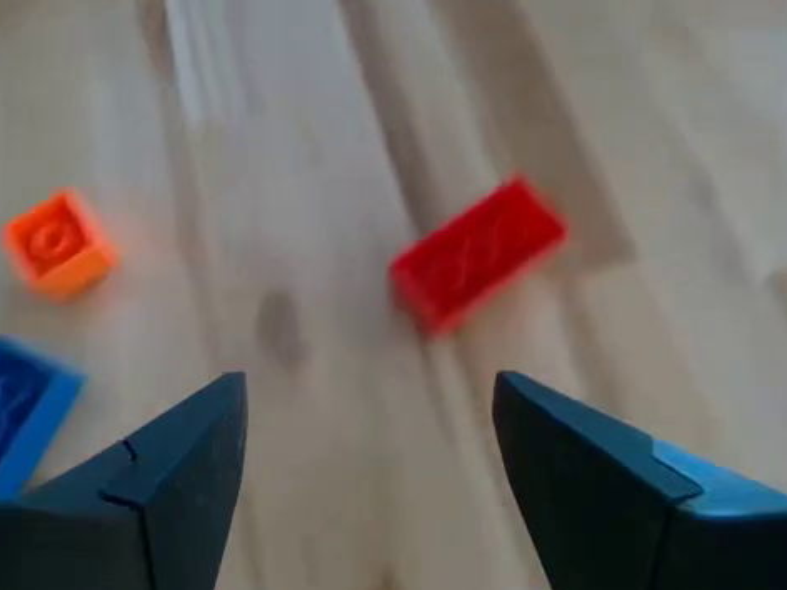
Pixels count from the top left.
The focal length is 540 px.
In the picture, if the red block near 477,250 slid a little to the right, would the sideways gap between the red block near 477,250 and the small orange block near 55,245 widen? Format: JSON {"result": "yes"}
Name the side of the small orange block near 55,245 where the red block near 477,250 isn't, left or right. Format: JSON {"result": "left"}
